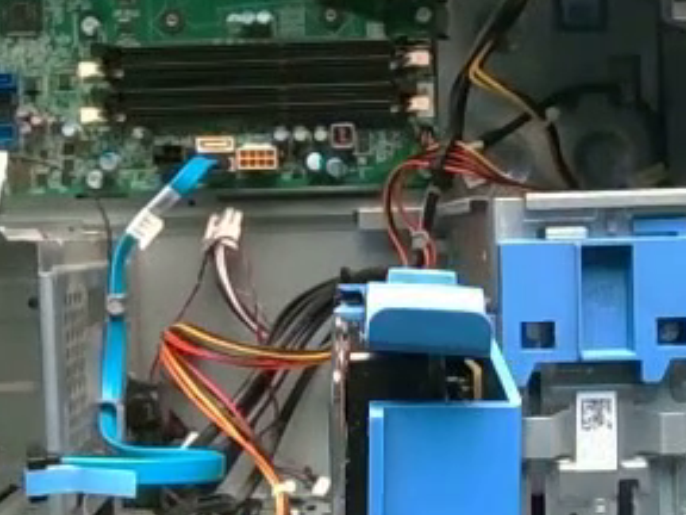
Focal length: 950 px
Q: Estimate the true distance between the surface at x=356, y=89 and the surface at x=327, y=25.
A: Measured in 3D, the distance from the surface at x=356, y=89 to the surface at x=327, y=25 is 34 mm.
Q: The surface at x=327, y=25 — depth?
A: The camera's distance to the surface at x=327, y=25 comes out to 442 mm.
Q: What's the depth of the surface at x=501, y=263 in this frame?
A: The depth of the surface at x=501, y=263 is 293 mm.
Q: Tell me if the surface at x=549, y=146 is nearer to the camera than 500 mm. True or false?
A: true
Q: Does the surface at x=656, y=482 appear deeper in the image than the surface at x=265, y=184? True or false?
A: false
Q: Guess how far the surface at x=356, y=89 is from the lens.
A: Seen from the camera, the surface at x=356, y=89 lies at a depth of 438 mm.
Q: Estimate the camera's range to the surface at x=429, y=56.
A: Looking through the camera, the surface at x=429, y=56 is about 426 mm away.
